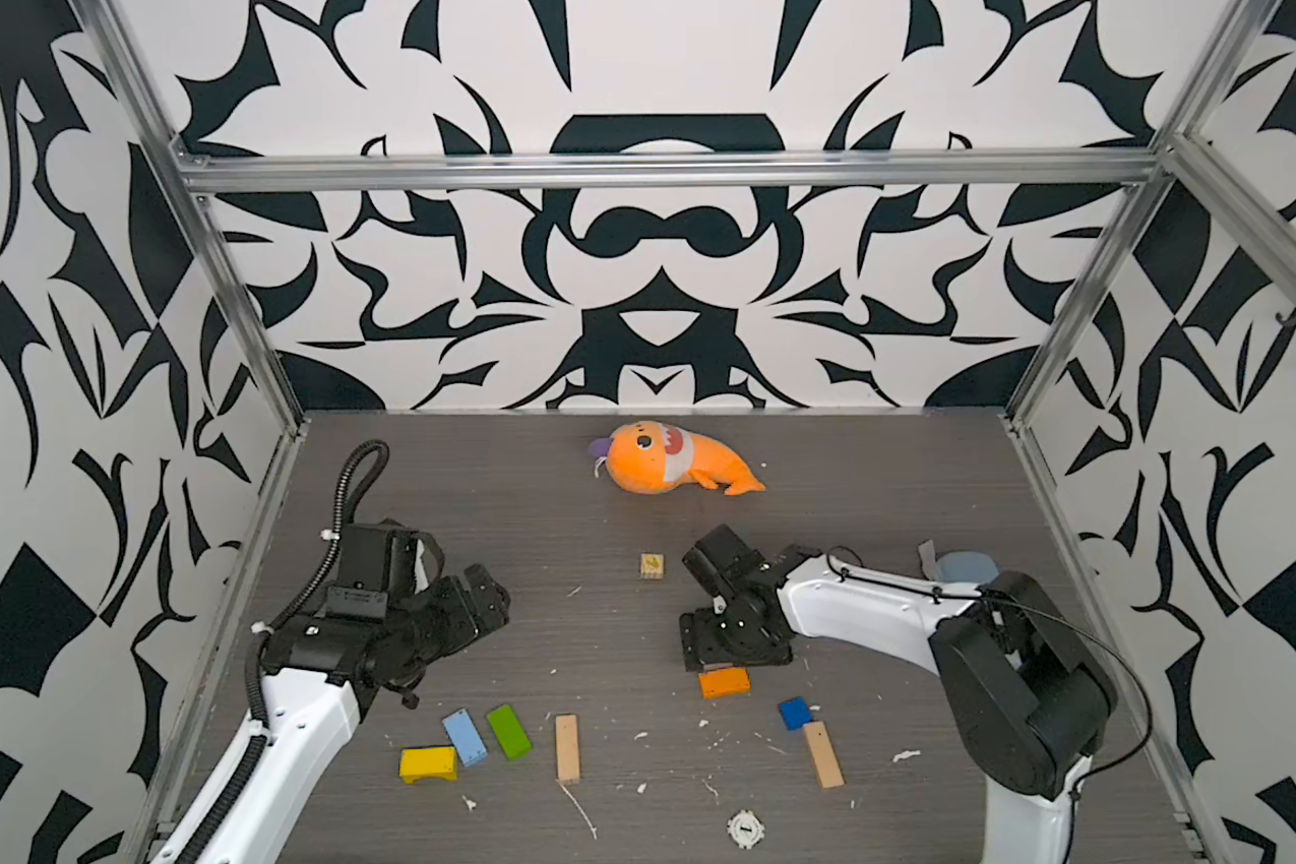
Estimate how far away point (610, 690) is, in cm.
93.3
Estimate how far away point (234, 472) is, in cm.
112.4
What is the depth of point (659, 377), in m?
1.239
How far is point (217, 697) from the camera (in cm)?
95.5
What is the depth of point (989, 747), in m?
0.530
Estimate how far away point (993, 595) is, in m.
0.553
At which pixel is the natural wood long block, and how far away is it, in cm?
(823, 751), 87.7 cm
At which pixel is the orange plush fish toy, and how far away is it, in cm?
(638, 457), 106.8 cm
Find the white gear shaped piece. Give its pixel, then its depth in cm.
(745, 827), 83.3 cm
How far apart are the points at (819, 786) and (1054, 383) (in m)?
0.752
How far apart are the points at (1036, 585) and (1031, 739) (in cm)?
10.6
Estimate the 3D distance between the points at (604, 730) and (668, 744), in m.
0.077
